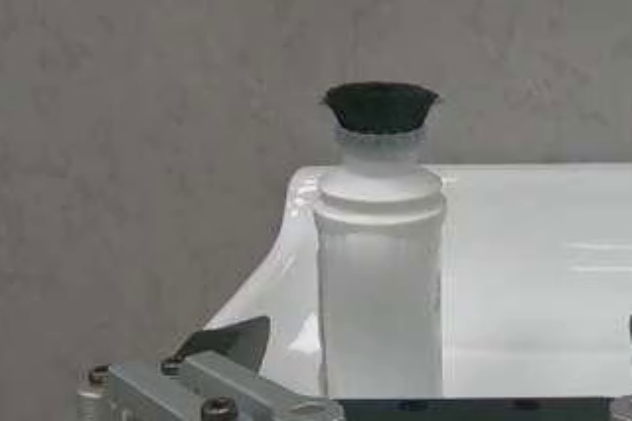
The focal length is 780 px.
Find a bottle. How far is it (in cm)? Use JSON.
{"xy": [380, 202], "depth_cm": 21.7}
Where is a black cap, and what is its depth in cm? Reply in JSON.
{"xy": [366, 107], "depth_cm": 21.9}
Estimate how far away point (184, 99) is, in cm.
45.9
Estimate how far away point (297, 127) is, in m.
0.45
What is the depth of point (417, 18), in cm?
42.4
